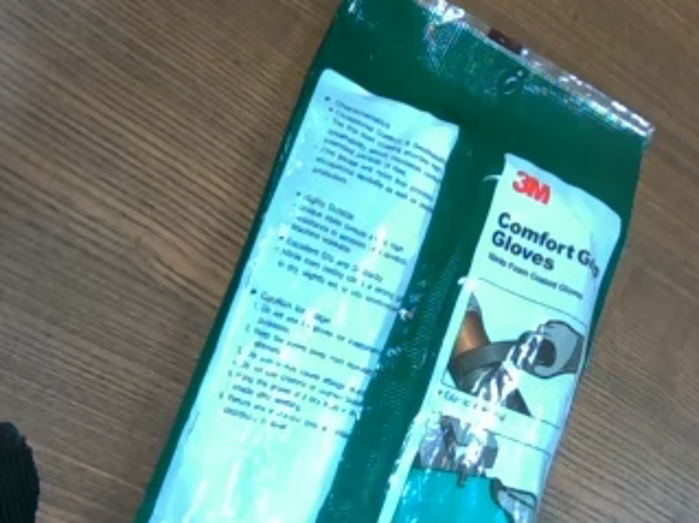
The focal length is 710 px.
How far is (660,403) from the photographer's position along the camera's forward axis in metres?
0.283

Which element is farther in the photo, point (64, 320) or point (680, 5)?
point (680, 5)

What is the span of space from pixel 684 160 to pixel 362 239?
15.6 centimetres

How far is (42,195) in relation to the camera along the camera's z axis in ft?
0.712

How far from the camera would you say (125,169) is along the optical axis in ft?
0.736

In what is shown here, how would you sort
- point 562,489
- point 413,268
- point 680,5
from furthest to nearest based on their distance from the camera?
point 680,5, point 562,489, point 413,268

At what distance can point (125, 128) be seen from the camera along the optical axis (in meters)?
0.225

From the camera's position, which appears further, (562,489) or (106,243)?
(562,489)

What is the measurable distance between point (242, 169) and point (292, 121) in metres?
0.023

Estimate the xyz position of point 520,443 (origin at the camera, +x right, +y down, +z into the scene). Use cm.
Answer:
(5.9, 6.2, 24.3)

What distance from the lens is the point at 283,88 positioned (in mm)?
240

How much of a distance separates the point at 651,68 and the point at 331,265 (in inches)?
6.67

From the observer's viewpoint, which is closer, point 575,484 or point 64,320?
point 64,320

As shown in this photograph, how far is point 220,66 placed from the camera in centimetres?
23.4

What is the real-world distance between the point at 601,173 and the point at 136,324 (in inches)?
6.80

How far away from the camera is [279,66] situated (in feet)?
0.788

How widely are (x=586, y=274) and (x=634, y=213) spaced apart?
0.155 ft

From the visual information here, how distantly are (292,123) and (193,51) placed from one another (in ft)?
0.129

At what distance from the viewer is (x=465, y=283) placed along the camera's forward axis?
0.239 m

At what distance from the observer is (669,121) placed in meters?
0.291

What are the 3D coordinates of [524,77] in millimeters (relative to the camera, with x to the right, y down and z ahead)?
(66, -69, 258)

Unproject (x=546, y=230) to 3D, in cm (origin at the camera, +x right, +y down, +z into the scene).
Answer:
(7.1, -1.1, 24.9)

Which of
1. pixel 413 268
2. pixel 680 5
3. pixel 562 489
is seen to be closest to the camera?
pixel 413 268
